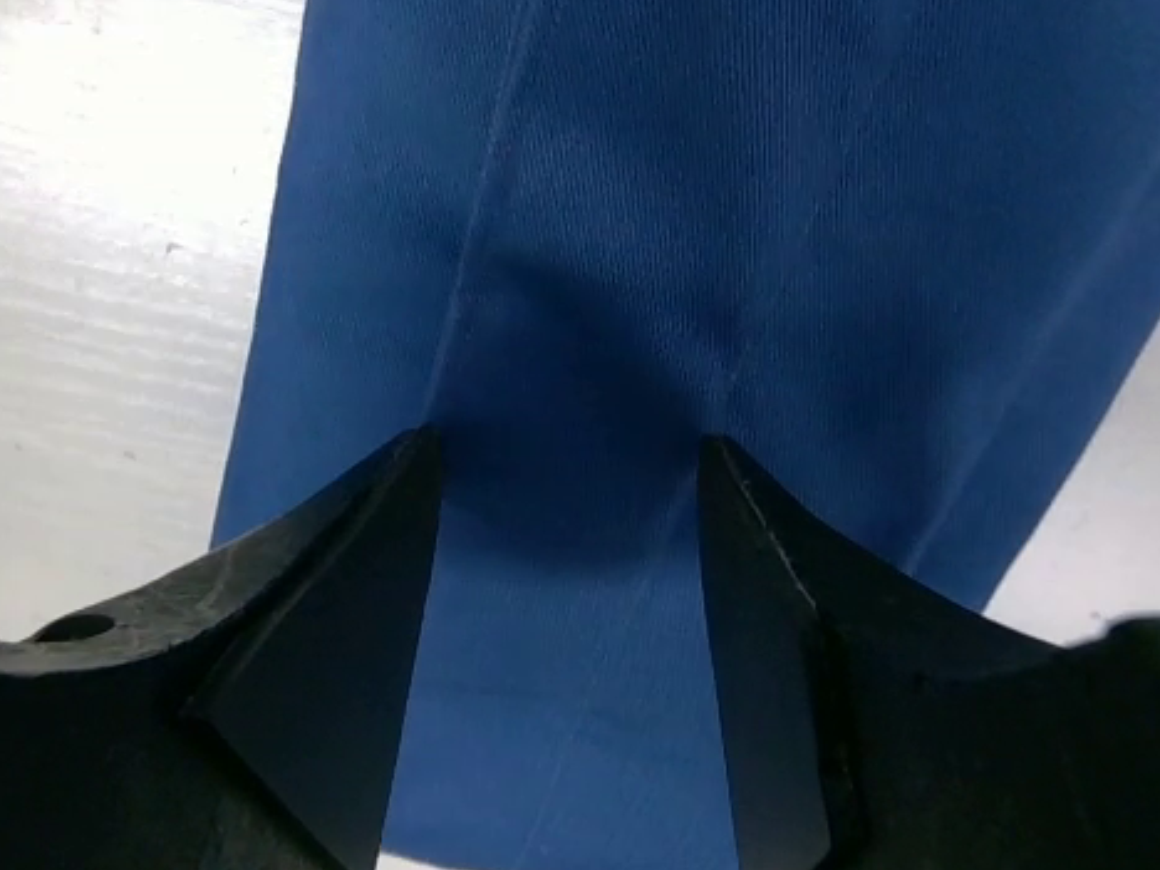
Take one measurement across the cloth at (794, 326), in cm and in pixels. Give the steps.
True size ≈ 13.6 cm
Edge pixels: (274, 226), (1113, 388)
Apparent size = √((1113 - 274)² + (388 - 226)²) = 854 px
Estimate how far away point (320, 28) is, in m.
0.138
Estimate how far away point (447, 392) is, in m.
0.155
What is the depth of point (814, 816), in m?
0.068
